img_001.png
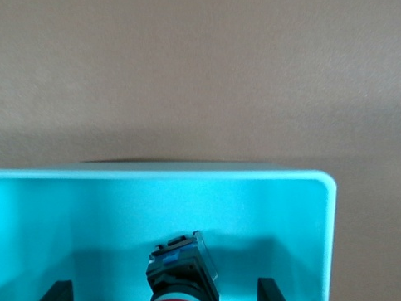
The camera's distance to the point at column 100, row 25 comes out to 0.188 meters.
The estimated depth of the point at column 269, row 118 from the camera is 0.192 meters.
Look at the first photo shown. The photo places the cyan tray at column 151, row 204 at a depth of 0.198 meters.
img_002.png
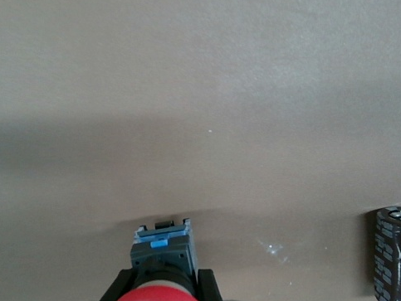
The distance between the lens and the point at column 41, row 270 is 0.193 meters.
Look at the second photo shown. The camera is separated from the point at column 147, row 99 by 0.183 meters.
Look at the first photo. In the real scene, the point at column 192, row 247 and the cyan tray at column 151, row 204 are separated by 0.039 meters, point to point.
